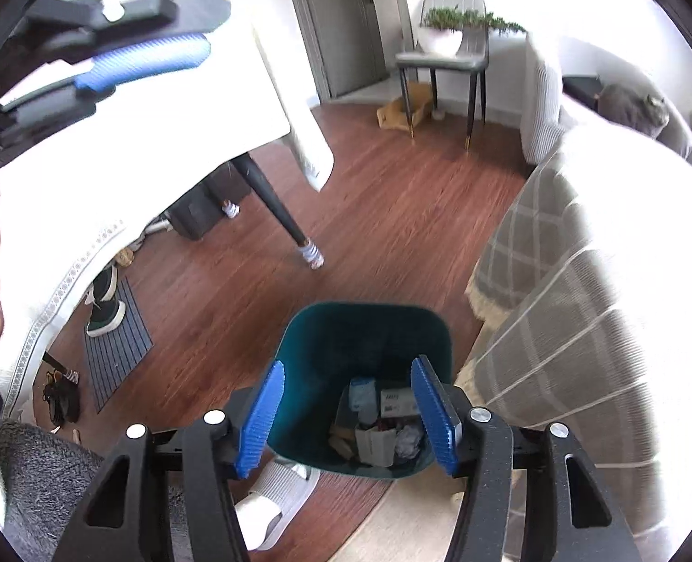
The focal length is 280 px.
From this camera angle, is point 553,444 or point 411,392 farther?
point 411,392

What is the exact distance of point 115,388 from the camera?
2.239 ft

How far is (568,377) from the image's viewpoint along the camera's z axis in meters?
0.092

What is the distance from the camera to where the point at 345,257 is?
82.9 centimetres

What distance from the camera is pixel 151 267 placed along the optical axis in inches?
40.84

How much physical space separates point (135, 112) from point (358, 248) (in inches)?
27.10

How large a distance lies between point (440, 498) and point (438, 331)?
0.364m

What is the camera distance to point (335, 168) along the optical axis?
117.1cm

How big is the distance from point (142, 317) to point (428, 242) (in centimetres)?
104.3

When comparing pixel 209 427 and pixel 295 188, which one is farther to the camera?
pixel 295 188

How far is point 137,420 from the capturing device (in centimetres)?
60.5

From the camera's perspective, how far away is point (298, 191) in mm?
1111

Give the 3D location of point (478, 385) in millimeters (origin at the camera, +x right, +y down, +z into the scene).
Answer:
(91, 72, 170)

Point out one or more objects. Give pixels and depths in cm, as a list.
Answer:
- light blue packet [362,392]: 54.9 cm
- wooden floor [219,300]: 82.6 cm
- dark mat [114,341]: 81.5 cm
- labelled box [396,403]: 50.7 cm
- white carton [375,444]: 45.3 cm
- crumpled paper ball [410,440]: 46.4 cm

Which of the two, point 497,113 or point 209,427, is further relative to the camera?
point 497,113

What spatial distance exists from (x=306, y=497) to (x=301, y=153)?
0.691 m

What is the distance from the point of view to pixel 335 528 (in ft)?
1.314

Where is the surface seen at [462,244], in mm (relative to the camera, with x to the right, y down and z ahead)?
(342, -110, 778)
